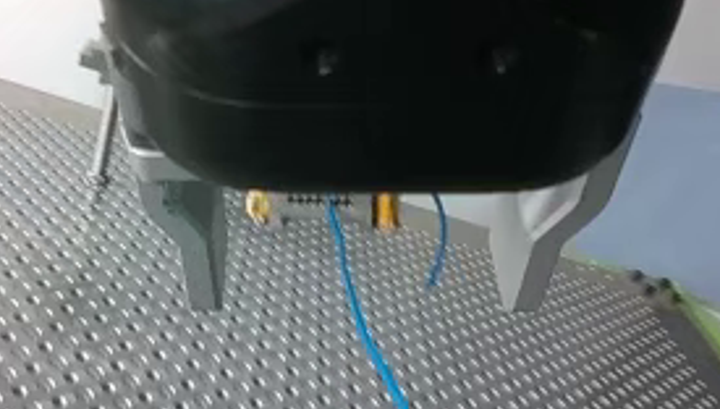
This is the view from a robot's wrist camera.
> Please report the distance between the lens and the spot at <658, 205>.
Approximately 1.117 m.
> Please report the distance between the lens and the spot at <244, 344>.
Approximately 0.489 m.
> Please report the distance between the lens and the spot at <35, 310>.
Approximately 0.448 m.
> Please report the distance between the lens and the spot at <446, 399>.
Approximately 0.511 m.
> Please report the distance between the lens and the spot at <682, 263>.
Approximately 1.049 m.
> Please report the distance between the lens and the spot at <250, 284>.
Approximately 0.558 m.
